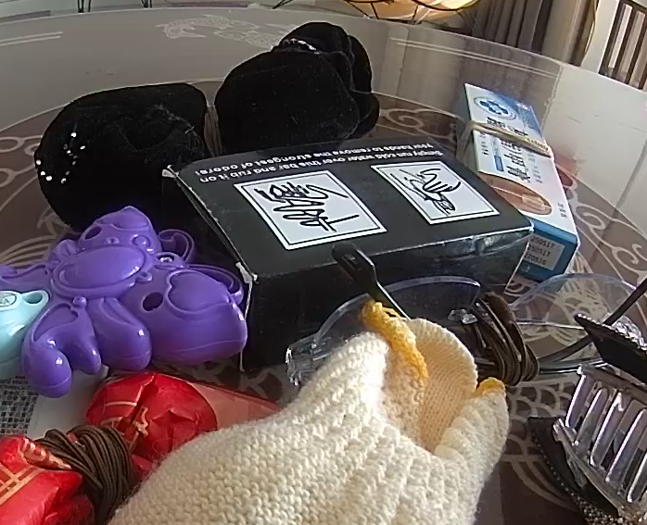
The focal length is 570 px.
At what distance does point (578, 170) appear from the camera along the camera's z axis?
311mm

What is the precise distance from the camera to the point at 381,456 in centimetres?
8.4

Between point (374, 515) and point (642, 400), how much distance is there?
0.086m

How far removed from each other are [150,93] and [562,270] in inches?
6.17

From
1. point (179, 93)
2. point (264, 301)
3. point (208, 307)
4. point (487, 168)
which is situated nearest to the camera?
point (208, 307)

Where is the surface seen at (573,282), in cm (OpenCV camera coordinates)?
(10.0, 0.2, 21.4)

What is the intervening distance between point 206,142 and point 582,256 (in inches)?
6.33

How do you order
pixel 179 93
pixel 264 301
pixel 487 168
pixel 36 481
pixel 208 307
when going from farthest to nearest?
pixel 487 168 → pixel 179 93 → pixel 264 301 → pixel 208 307 → pixel 36 481

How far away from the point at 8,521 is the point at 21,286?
6.1 centimetres

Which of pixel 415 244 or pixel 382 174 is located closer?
pixel 415 244

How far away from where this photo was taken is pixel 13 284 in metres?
0.112

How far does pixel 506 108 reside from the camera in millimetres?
285

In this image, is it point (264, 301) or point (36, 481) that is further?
point (264, 301)

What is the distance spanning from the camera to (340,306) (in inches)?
5.77

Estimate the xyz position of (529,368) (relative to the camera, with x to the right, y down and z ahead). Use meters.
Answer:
(0.059, 0.026, 0.153)

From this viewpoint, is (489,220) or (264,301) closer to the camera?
(264,301)

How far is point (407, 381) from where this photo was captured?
11.9 centimetres

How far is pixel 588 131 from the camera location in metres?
0.379

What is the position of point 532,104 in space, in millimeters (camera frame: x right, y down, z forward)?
(155, -122, 390)

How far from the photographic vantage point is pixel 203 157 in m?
0.171

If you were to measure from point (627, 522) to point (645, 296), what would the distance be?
0.137m

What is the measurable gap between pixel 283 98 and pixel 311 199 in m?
0.057

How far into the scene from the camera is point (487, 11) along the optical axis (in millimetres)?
2393
